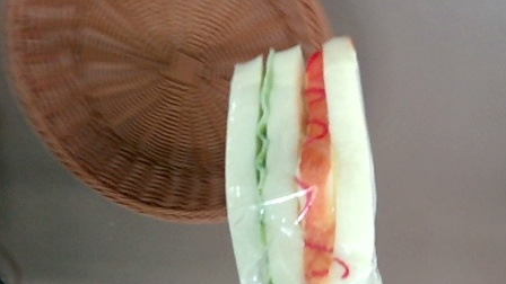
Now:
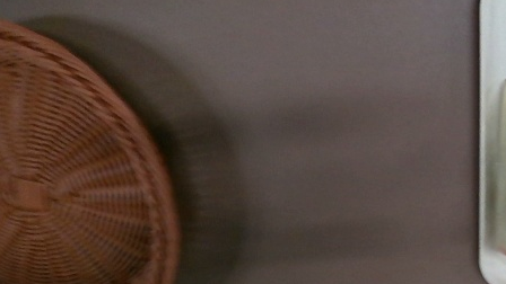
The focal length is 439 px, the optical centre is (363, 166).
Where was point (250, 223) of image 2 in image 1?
hidden
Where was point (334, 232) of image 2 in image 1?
[430, 160]
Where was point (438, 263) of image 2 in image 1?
[499, 201]
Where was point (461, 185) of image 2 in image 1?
out of view
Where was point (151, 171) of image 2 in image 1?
hidden
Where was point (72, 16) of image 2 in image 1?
out of view
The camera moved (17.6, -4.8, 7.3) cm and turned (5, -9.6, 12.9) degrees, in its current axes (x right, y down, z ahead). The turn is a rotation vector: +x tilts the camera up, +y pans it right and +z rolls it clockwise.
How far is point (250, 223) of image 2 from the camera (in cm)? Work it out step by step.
Match in image 1: hidden, so can't triangulate
Depth ≈ 38.5 cm
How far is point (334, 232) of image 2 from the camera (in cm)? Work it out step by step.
Match in image 1: (430, 160)
Lens distortion: small
Without the rotation = (430, 160) rotated by (-5, 9.6, -12.9) degrees = (509, 175)
Disparity in x = 509 - 334 = 175 px
Pixels from centre = 509 - 363 = 146 px
Depth = (focal length * move right - pixels from centre * move ahead) / disparity = (439 * 17.6 - 146 * 7.3) / 175 = (7726.4 - 1065.8) / 175 = 6660.6 / 175 = 38.1 cm
